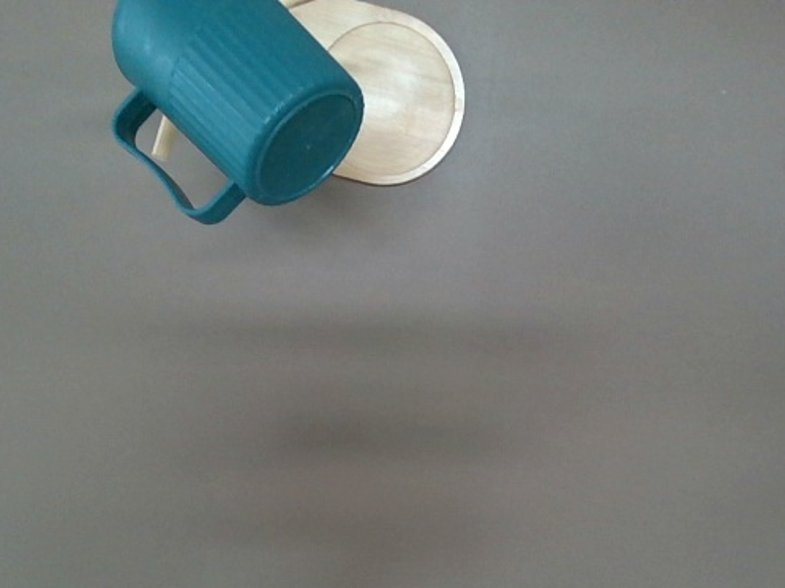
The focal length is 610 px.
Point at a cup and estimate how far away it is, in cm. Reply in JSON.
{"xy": [231, 70], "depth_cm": 26.8}
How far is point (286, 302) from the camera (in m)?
0.57
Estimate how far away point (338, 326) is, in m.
0.58
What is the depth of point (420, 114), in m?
0.52
